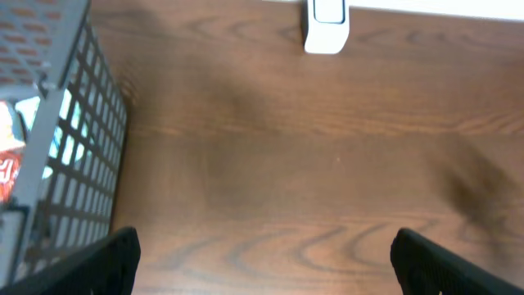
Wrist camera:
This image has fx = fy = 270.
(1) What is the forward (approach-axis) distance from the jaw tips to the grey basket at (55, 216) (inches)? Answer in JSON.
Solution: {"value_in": 4.3}
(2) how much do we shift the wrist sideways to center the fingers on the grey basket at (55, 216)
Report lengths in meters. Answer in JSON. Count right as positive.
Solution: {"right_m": -0.183}
